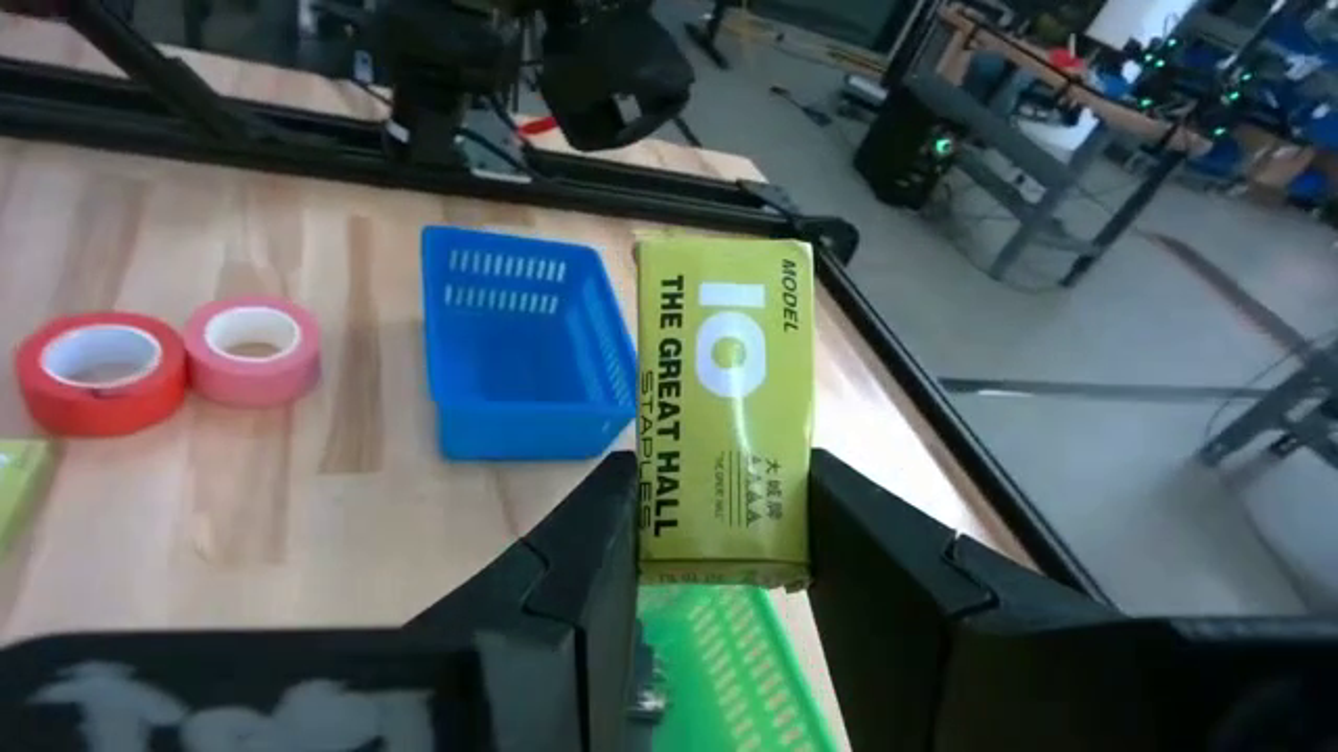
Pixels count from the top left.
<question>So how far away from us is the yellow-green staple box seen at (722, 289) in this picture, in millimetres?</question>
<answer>Approximately 103 millimetres.</answer>
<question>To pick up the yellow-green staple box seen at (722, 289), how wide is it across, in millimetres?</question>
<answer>Probably around 25 millimetres.</answer>
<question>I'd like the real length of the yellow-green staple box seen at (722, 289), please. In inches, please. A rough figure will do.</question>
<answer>Estimated 2 inches.</answer>
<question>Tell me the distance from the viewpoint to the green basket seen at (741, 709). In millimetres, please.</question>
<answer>295 millimetres, roughly.</answer>
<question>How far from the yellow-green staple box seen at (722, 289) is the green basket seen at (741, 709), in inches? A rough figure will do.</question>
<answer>10 inches</answer>
